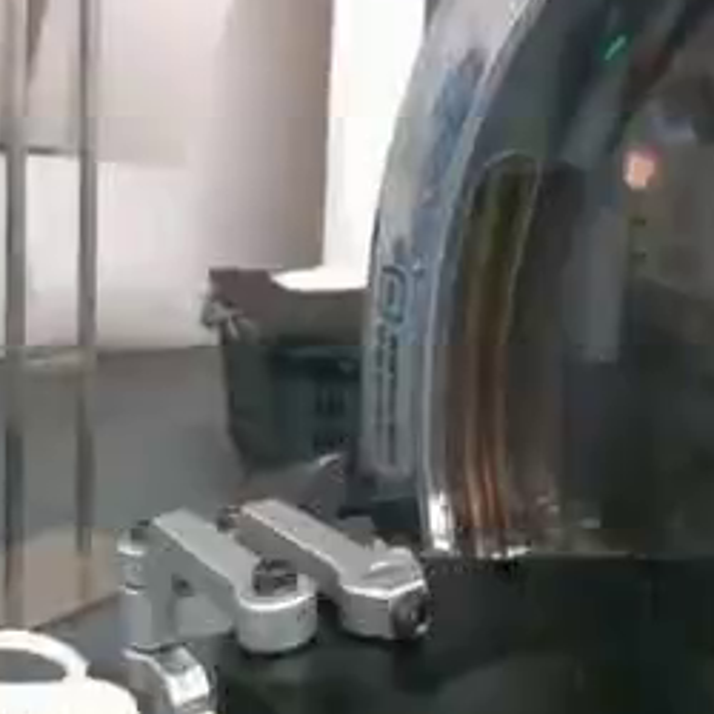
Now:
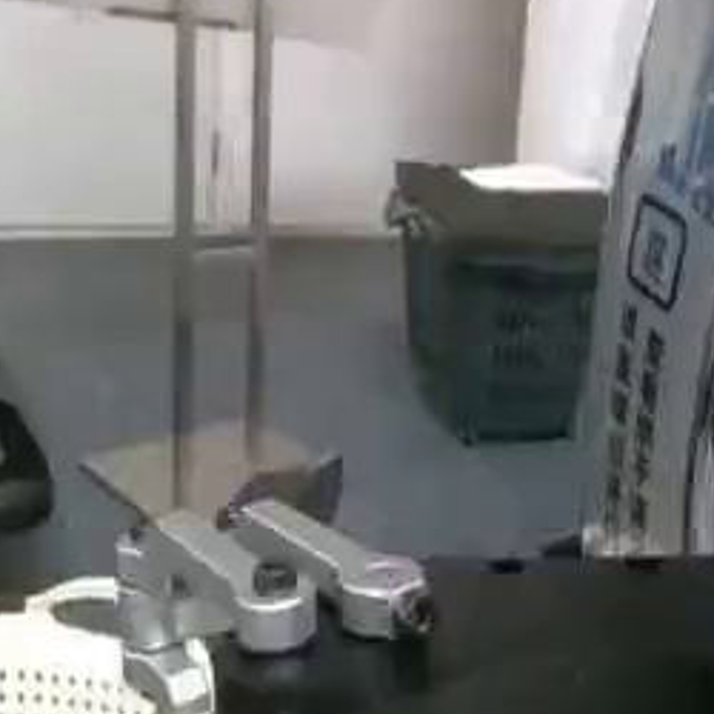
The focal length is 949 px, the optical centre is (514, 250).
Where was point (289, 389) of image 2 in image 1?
[114, 495]
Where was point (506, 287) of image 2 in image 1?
[323, 377]
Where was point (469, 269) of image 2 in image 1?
[287, 362]
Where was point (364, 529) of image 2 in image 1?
hidden
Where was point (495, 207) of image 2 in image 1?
[305, 305]
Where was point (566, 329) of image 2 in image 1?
hidden
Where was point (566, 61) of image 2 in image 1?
[367, 173]
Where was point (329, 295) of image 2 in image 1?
[145, 405]
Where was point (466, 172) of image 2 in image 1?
[277, 276]
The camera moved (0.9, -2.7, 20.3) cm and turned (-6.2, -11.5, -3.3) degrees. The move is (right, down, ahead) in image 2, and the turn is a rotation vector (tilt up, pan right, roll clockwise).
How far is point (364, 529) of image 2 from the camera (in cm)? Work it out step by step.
Match in image 1: hidden, so can't triangulate
Depth ≈ 128.3 cm
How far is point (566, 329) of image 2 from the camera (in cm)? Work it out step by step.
Match in image 1: hidden, so can't triangulate
Depth ≈ 153.1 cm
